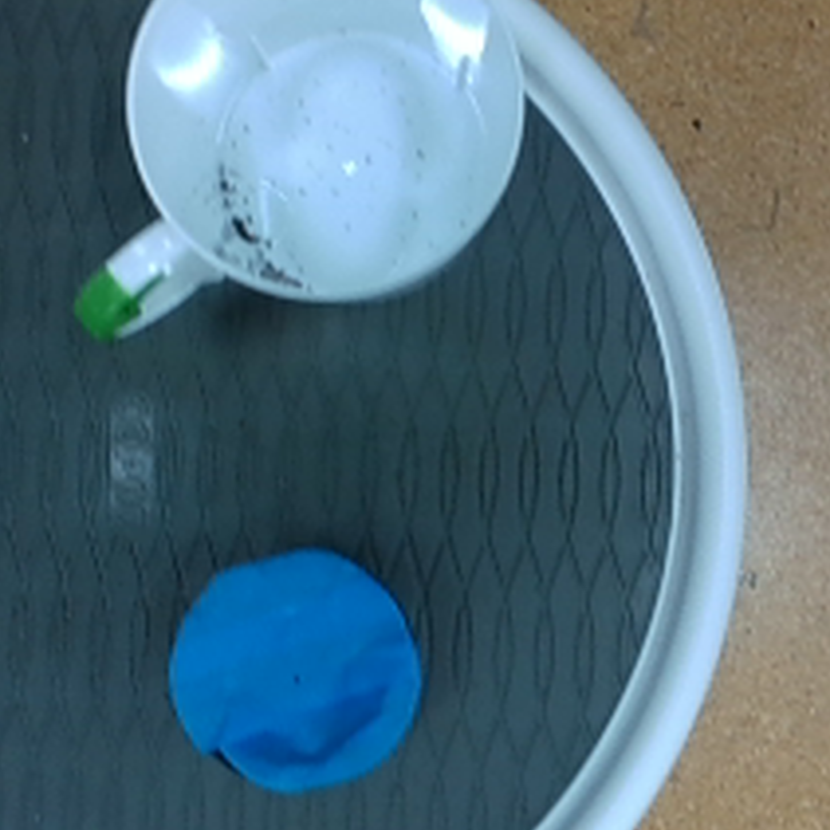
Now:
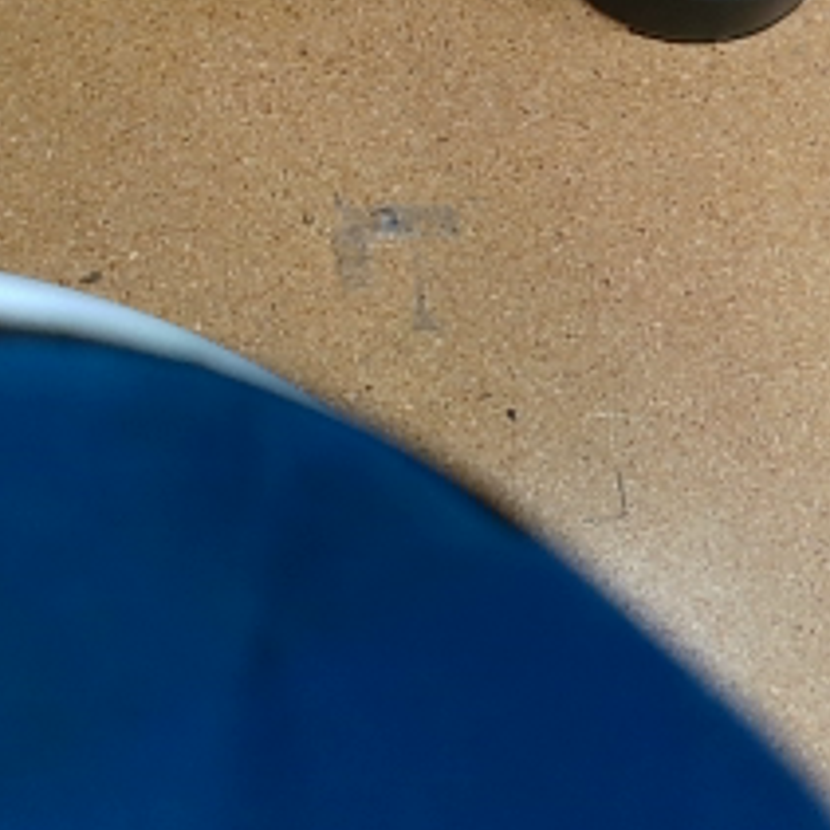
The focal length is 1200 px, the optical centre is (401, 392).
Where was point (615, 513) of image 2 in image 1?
[764, 225]
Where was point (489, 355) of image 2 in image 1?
[691, 70]
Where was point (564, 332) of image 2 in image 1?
[762, 62]
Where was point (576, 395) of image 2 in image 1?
[757, 118]
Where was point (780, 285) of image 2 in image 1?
out of view
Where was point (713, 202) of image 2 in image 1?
out of view
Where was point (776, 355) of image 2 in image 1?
out of view
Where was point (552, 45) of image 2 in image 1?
out of view
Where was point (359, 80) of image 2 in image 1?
out of view
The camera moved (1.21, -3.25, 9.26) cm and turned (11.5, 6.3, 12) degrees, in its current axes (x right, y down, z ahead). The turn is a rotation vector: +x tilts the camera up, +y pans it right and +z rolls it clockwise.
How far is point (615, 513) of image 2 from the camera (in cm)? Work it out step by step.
Match in image 1: (764, 225)
Lens distortion: small
Corrected for the turn = (764, 225) rotated by (-11.5, -6.3, -12) degrees = (605, 411)
Shift in y = 411 - 513 = -102 px
Pixels from centre = 411 - 392 = 19 px
Depth = (focal length * move down - pixels from centre * move ahead) / shift = (1200 * (-3.25) - 19 * 9.26) / (-102) = (-3900 - 175.94) / (-102) = -4075.94 / (-102) = 40.0 cm
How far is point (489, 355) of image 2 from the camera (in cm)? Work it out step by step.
Match in image 1: (691, 70)
Lens distortion: small
Corrected for the turn = (691, 70) rotated by (-11.5, -6.3, -12) degrees = (503, 284)
Shift in y = 284 - 355 = -71 px
Pixels from centre = 284 - 392 = -108 px
Depth = (focal length * move down - pixels from centre * move ahead) / shift = (1200 * (-3.25) - (-108) * 9.26) / (-71) = (-3900 - (-1000.08)) / (-71) = -2899.92 / (-71) = 40.8 cm
